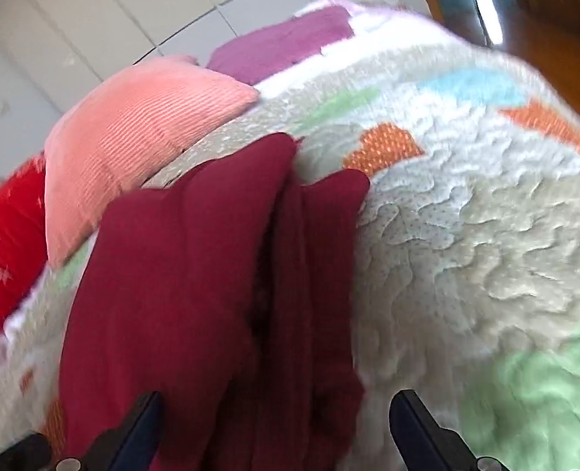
Operator: Is it the case that the spot at pixel column 367, row 192 lies farther from the camera than the spot at pixel column 294, row 39? (Y/N)
Robot: N
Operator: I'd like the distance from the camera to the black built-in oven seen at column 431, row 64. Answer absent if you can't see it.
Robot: absent
Operator: Camera distance of the spot at pixel column 543, row 343?
Robot: 4 inches
Operator: How far away does the garment seen at column 179, row 333 sit from the point where this was shot? Answer absent if you can't see it.
Robot: 5 inches
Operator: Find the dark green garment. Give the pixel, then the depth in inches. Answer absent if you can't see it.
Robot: absent
